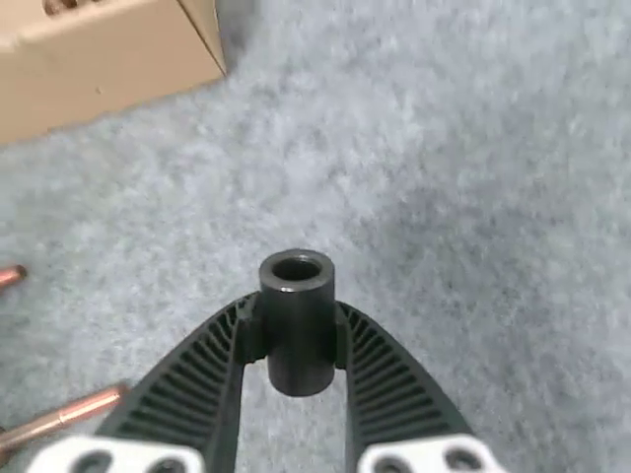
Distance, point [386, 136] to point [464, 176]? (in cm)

Looks like 4.6 cm.

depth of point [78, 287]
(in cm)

Its depth is about 24.1 cm.

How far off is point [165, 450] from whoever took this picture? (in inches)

Close to 2.9 in.

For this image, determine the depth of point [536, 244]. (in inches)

8.3 in, roughly.

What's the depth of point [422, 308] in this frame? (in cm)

Roughly 21.1 cm.

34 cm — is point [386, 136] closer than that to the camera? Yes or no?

yes

